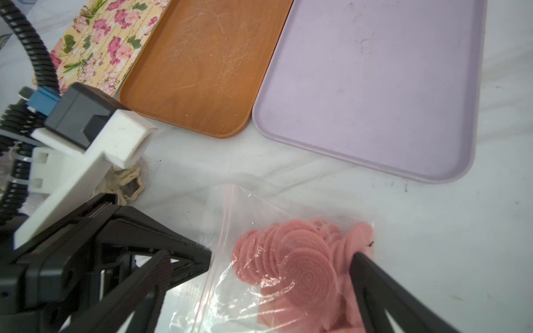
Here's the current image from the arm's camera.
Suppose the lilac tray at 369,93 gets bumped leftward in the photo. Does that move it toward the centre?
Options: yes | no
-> yes
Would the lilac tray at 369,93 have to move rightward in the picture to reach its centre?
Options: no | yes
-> no
